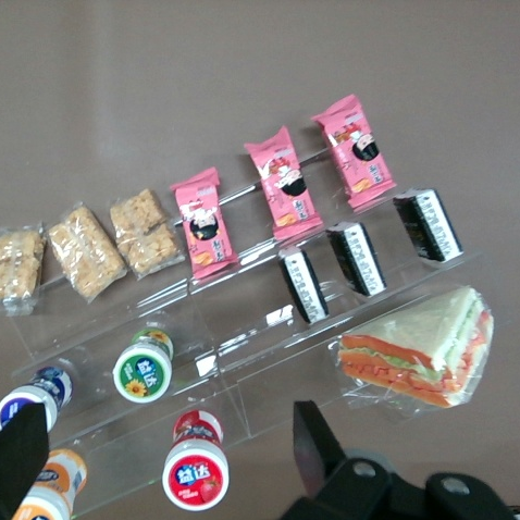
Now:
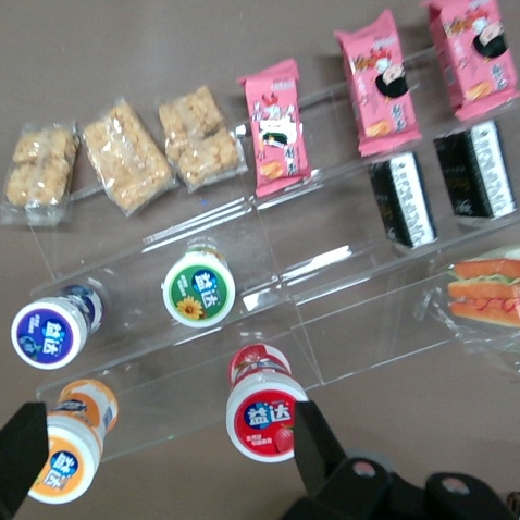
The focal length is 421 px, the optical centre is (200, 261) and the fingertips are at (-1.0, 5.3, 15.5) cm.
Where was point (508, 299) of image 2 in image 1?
[374, 366]
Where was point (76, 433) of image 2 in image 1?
[49, 500]
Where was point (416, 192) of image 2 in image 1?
[307, 281]
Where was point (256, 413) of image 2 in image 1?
[184, 474]
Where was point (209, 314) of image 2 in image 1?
[151, 392]
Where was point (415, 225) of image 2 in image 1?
[309, 306]
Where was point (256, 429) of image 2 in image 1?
[185, 485]
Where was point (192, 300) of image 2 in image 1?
[137, 382]
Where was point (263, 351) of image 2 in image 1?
[197, 417]
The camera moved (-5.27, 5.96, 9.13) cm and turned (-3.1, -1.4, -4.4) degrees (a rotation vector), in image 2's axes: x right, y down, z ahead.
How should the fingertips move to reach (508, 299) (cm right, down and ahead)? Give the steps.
Same point in image 1: (374, 366)
Lens distortion: small
With the camera's turn undone = (374, 366) rotated by (3.1, 1.4, 4.4) degrees = (376, 356)
Disparity in x = 376 − 508 = -132 px
Pixels from centre = 376 − 200 = 176 px
Depth = (focal length × move right − pixels from centre × move ahead) / disparity = (421 × (-5.27) − 176 × 9.13) / (-132) = (-2218.67 − 1606.88) / (-132) = -3825.55 / (-132) = 29.0 cm
Right of the camera ≈ 21.5 cm
Down from the camera ≈ 2.7 cm
From the fingertips = (right, down, depth) − fingertips = (21.5, 2.7, 29.0) − (-1.0, 5.3, 15.5) = (22.5, -2.6, 13.5) cm
Would the fingertips close on that exact spot? no
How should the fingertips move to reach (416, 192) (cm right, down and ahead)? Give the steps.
Same point in image 1: (307, 281)
Lens distortion: small
With the camera's turn undone = (307, 281) rotated by (3.1, 1.4, 4.4) degrees = (317, 267)
Disparity in x = 317 − 416 = -99 px
Pixels from centre = 317 − 200 = 117 px
Depth = (focal length × move right − pixels from centre × move ahead) / disparity = (421 × (-5.27) − 117 × 9.13) / (-99) = (-2218.67 − 1068.21) / (-99) = -3286.88 / (-99) = 33.2 cm
Right of the camera ≈ 17.2 cm
Down from the camera ≈ -5.6 cm
From the fingertips = (right, down, depth) − fingertips = (17.2, -5.6, 33.2) − (-1.0, 5.3, 15.5) = (18.2, -10.9, 17.7) cm
Would the fingertips close on that exact spot? no
